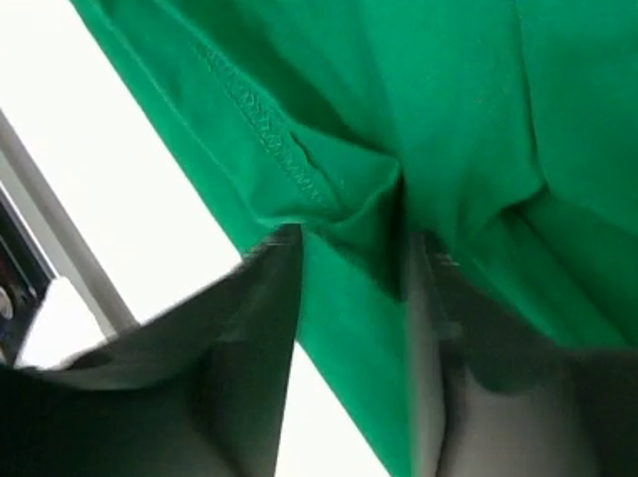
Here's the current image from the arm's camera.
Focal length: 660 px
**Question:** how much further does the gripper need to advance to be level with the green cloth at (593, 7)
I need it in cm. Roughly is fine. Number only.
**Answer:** 3

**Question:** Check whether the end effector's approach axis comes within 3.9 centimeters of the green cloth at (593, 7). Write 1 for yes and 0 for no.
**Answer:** 0

